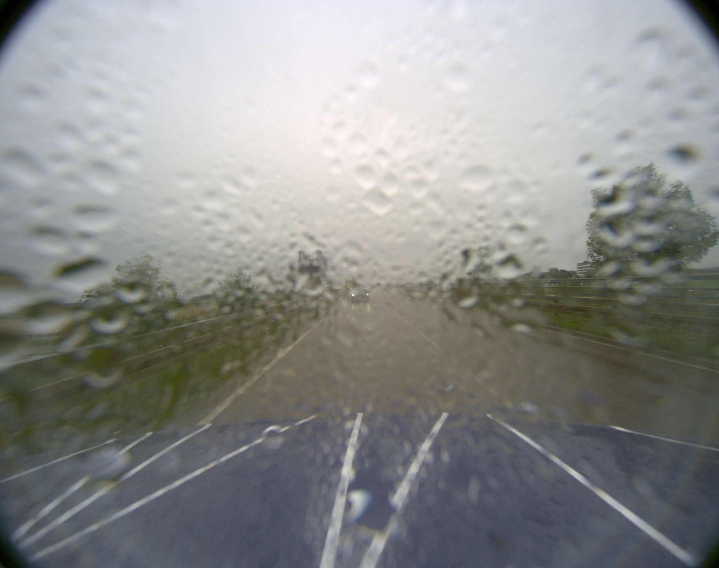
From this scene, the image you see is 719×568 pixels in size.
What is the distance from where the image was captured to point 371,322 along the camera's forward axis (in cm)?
1104

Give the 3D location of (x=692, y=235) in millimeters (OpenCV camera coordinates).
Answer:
(14325, -2212, 10914)

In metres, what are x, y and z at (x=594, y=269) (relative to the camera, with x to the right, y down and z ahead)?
(12.27, -0.94, 13.29)

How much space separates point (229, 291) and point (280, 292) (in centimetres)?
891

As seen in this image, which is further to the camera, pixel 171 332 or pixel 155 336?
pixel 171 332

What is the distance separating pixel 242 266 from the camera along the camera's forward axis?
25.5m

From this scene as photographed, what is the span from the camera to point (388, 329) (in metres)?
9.17

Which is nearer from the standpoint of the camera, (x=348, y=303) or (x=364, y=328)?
(x=364, y=328)

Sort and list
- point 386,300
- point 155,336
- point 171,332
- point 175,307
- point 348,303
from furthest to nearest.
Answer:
1. point 386,300
2. point 348,303
3. point 171,332
4. point 175,307
5. point 155,336

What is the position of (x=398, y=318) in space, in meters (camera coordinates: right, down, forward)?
(1.79, 1.50, 12.01)

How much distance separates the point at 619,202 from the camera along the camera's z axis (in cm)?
1199

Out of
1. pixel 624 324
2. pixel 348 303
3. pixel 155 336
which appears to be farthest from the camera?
pixel 348 303

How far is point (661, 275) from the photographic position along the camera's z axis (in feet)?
37.9

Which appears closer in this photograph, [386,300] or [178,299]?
[178,299]

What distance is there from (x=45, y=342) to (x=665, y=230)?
9102 cm

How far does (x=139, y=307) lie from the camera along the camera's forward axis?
364 inches

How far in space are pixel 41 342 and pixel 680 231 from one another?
91944mm

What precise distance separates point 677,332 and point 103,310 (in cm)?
1545

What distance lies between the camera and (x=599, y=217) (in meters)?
12.9

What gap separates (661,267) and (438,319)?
37.2ft

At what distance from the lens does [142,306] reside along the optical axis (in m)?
9.41

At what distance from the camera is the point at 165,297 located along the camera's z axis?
1055cm

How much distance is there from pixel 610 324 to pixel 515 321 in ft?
10.2
